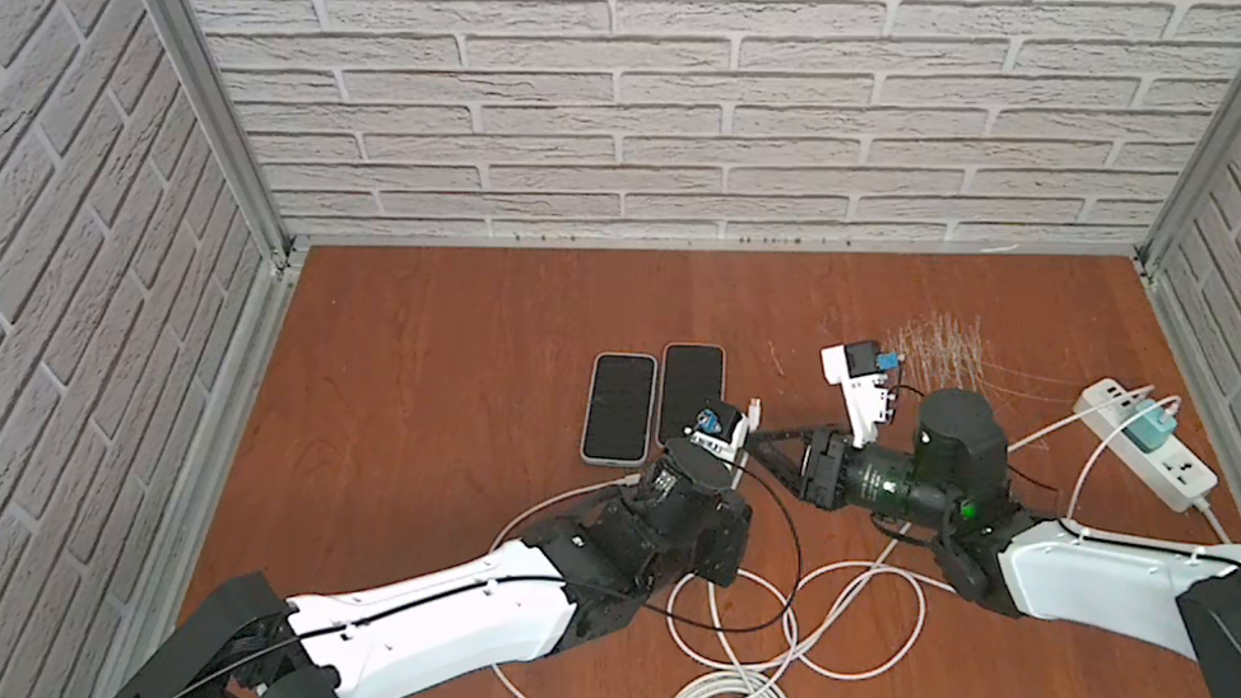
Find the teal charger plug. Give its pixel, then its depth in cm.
(1149, 431), 97.5 cm
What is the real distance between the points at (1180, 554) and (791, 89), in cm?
69.9
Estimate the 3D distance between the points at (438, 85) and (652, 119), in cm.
25.5
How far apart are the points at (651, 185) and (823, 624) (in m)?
0.59
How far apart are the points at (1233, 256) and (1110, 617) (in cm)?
71.4
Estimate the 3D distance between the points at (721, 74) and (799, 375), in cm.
36.5
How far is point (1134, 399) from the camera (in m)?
1.03
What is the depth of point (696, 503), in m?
0.65
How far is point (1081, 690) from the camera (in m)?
0.87
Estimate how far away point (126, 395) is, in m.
0.94
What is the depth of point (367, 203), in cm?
121.7
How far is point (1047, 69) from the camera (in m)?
1.06
